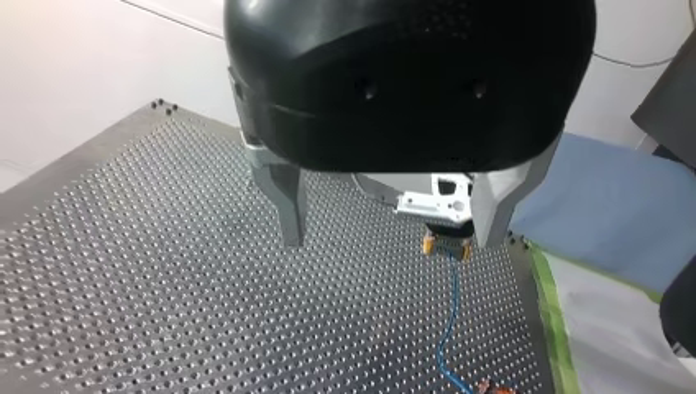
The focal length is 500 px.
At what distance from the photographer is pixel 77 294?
559 mm

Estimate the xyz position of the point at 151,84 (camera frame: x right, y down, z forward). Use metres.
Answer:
(-0.617, -0.391, 1.530)

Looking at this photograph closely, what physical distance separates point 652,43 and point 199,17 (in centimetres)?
125.8

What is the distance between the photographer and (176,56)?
1474mm

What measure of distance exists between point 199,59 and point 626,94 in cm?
124.9

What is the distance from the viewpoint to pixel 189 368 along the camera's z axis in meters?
0.531

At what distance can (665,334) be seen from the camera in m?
0.984

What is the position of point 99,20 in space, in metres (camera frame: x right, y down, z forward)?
(-0.737, -0.557, 1.451)

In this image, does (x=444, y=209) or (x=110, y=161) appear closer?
(x=444, y=209)

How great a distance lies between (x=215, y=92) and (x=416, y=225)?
0.883m

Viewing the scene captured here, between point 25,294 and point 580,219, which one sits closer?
point 25,294

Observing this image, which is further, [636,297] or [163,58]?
[163,58]

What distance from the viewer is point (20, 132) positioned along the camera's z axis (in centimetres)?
169.6

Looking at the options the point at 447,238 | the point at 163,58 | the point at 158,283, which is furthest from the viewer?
the point at 163,58

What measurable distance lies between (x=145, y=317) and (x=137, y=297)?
0.106 ft

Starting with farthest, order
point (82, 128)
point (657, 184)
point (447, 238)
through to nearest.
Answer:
point (82, 128)
point (657, 184)
point (447, 238)

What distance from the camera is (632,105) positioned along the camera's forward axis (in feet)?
4.809

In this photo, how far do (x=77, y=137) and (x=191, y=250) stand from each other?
1.243 metres

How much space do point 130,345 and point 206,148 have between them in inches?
18.42

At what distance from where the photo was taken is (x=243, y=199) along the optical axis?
82.5 centimetres

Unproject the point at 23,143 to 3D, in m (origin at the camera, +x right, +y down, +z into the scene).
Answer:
(-1.131, -0.236, 1.715)

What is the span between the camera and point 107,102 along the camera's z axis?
158.5 cm

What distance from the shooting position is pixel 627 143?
1520 mm
